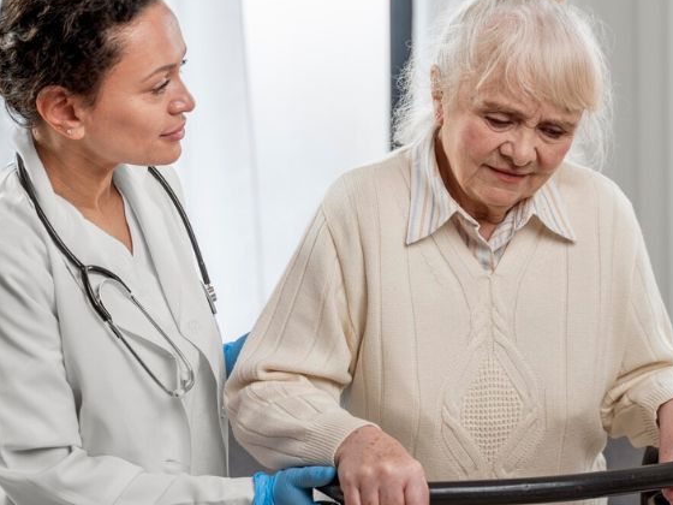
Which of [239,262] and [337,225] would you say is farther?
[239,262]

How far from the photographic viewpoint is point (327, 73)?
4.03 metres

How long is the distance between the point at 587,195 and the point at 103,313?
2.07ft

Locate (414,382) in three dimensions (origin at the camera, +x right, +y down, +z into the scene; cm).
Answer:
(9, 16, 159)

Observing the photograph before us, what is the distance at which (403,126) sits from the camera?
70.2 inches

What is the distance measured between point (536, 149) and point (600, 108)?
4.6 inches

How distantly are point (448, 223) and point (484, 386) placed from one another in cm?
21

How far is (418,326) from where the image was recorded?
160 cm

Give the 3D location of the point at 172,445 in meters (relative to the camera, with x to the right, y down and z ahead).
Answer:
(-0.20, 0.24, 1.64)

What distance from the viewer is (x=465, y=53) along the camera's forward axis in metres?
1.59

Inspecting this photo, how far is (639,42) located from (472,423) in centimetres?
261

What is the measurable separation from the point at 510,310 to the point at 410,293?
13 cm

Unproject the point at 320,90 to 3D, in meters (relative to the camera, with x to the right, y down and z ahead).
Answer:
(-0.05, -0.49, 4.04)

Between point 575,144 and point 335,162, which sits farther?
point 335,162

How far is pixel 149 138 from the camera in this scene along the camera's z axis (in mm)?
1615

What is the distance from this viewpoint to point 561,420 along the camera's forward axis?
1627mm

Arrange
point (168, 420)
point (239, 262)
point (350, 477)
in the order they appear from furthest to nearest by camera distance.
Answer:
1. point (239, 262)
2. point (168, 420)
3. point (350, 477)

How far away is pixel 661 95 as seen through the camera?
3966mm

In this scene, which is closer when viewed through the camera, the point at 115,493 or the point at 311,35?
the point at 115,493

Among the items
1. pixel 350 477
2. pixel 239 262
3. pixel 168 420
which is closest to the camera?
pixel 350 477

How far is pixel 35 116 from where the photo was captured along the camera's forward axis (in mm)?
1638

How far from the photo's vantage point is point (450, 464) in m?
1.59

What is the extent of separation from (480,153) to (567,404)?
0.33 m
